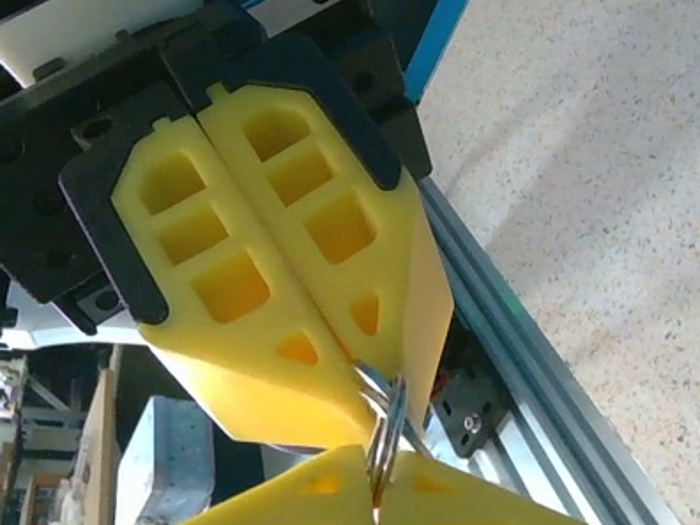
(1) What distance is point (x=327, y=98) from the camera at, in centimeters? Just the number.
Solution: 12.5
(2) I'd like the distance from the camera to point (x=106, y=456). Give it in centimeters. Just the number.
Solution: 198.1
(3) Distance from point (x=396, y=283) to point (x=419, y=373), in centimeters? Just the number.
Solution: 1.5
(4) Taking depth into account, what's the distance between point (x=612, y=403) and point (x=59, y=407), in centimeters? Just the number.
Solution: 498.2
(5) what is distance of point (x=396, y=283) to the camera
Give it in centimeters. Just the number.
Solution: 10.9
